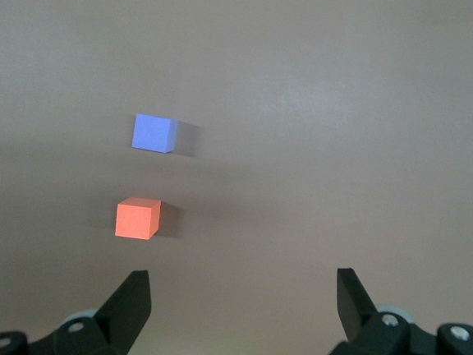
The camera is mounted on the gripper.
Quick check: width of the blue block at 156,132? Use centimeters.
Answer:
Probably around 7.2 cm.
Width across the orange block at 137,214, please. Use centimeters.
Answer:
Probably around 7.5 cm.
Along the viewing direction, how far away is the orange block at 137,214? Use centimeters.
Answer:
It's roughly 57.5 cm from the lens.
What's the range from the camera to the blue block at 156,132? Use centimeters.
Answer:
That's 55.9 cm.
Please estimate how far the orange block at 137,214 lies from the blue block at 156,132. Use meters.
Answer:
Straight line: 0.154 m.
